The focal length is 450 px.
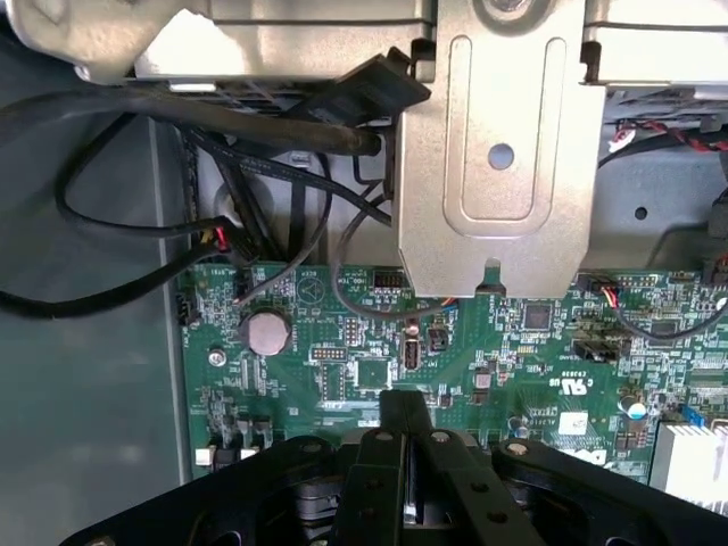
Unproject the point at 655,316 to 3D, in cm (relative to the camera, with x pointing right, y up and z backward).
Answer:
(13.2, -1.7, -20.0)

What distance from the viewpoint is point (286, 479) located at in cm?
9.3

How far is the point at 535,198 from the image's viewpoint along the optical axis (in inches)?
4.29

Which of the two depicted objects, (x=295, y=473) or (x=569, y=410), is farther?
(x=569, y=410)

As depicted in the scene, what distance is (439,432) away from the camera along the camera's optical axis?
0.12m

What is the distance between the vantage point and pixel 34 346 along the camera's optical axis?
11.5 centimetres

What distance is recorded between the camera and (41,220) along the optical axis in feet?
0.39

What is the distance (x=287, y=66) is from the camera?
0.11 m

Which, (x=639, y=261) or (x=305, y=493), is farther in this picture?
(x=639, y=261)

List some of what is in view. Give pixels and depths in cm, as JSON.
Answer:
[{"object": "silvery metal bracket", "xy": [495, 148], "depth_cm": 10.7}, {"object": "green motherboard", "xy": [536, 340], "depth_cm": 20.3}, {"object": "coin battery", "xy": [267, 332], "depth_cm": 19.9}]

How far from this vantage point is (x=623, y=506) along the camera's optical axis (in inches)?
3.16

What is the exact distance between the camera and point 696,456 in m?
0.20

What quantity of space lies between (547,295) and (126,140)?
0.15 m

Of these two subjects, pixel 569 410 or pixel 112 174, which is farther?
pixel 569 410

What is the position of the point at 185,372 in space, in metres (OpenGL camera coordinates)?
(-0.083, -0.044, -0.209)

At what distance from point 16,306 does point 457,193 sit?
0.359 ft

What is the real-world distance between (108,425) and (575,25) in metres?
0.18
